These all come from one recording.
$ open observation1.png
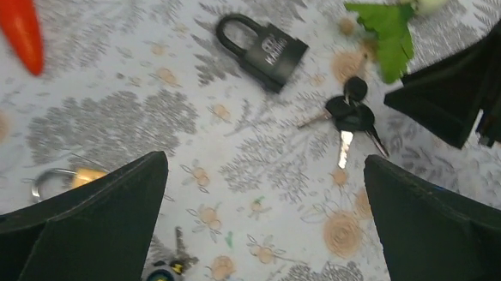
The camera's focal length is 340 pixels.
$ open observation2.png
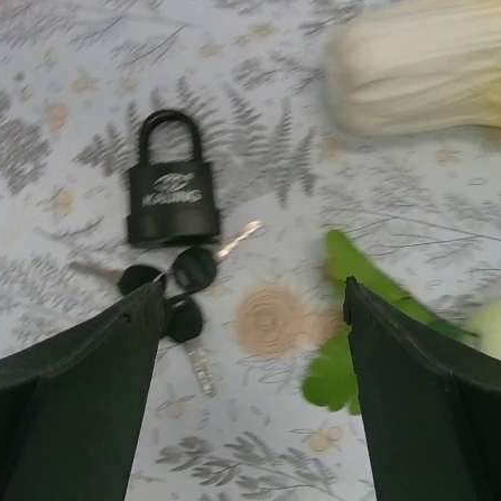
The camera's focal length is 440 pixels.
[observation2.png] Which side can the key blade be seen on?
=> Left
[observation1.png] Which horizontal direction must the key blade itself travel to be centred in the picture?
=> Left
